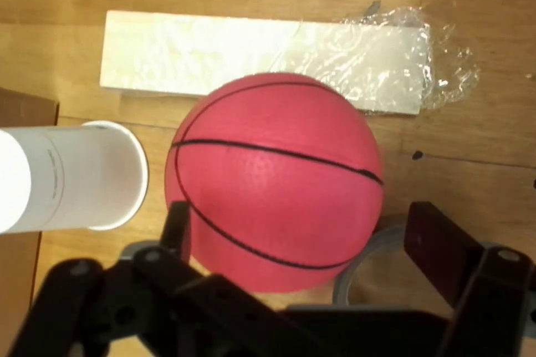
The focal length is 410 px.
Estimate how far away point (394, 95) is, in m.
0.249
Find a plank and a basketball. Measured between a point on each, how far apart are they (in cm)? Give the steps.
Plank: pixel (173, 54), depth ≈ 27.8 cm
Basketball: pixel (274, 164), depth ≈ 16.1 cm
Difference in the image plane ≈ 9.2 cm
Depth difference = 27.8 - 16.1 = 11.7 cm
Distance = √(difference in the image plane² + depth difference²) = √(9.2² + 11.7²) = 14.9 cm
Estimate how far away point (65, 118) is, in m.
0.342
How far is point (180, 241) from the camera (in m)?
0.126
